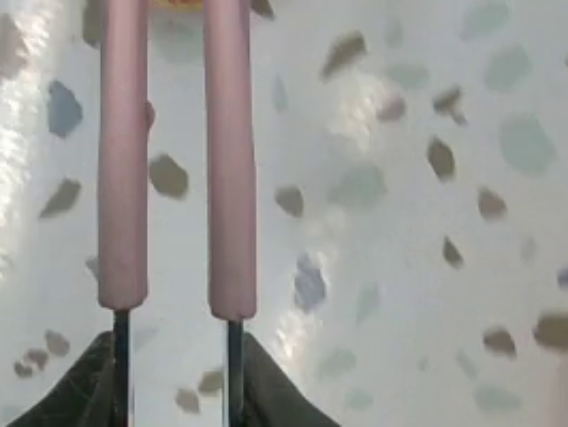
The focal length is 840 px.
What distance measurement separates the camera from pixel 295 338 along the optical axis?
29.6cm

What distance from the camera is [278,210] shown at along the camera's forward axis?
28.7cm

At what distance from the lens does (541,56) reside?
0.925 ft

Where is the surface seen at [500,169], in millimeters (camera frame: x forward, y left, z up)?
(288, -71, 14)

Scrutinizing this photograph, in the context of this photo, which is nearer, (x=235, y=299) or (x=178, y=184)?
(x=235, y=299)

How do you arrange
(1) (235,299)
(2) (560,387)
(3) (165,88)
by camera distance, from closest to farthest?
1. (1) (235,299)
2. (3) (165,88)
3. (2) (560,387)

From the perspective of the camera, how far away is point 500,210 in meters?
0.291

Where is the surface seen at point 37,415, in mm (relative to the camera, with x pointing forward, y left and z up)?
(99, 30, -25)

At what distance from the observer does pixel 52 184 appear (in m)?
0.282

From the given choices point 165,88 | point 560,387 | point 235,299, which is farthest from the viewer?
point 560,387

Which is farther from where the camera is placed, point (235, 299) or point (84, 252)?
point (84, 252)

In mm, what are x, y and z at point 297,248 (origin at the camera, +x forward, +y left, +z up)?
(290, -4, -12)

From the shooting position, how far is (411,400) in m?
0.302

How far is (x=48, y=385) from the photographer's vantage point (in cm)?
29.5

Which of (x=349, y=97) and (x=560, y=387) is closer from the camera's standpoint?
(x=349, y=97)

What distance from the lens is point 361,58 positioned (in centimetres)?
27.9

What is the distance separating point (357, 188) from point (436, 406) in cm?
8.3

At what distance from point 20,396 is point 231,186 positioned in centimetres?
22.7

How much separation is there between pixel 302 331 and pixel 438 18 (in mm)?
113

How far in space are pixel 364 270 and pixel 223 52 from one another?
201mm

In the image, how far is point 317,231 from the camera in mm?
289

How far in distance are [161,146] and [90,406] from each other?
0.186m

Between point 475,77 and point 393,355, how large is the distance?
0.320 feet
